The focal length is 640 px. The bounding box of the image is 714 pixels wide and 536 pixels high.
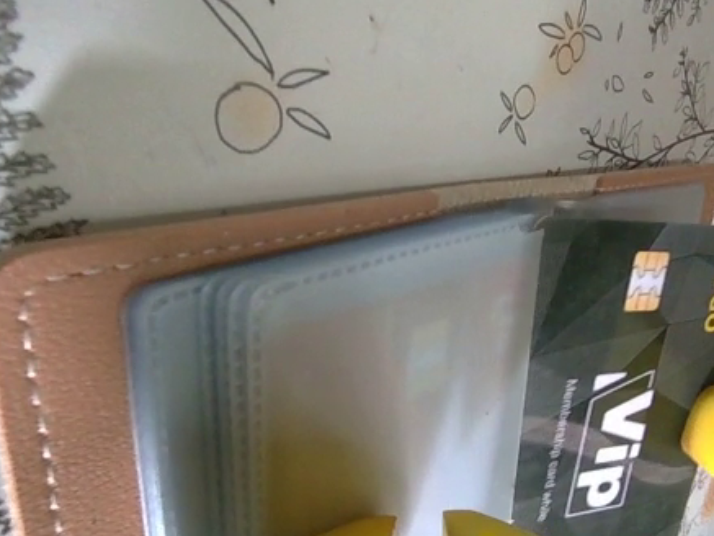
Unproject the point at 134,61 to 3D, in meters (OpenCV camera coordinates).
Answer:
(-0.021, -0.020, 0.065)

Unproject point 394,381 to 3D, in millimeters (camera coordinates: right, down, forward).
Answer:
(5, 16, 90)

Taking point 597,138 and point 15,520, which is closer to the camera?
point 15,520

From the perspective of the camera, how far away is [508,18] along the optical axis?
0.099 m

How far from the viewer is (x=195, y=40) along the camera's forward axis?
0.068 m

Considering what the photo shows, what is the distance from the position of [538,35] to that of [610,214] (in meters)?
0.034

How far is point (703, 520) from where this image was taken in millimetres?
274

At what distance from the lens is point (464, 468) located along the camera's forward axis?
0.104 metres

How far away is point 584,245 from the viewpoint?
105 mm

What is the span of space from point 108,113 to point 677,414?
0.116m

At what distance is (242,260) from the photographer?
7.5 cm

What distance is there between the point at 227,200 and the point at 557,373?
0.066 metres

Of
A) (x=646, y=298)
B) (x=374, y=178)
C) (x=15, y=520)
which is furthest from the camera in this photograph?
(x=646, y=298)

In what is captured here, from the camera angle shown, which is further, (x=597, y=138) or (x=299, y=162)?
(x=597, y=138)

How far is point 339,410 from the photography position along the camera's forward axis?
0.085 metres

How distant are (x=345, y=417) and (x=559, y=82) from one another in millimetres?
70

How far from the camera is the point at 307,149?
0.265 feet

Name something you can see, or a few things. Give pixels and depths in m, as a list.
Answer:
- black credit card (624, 376): 0.115 m
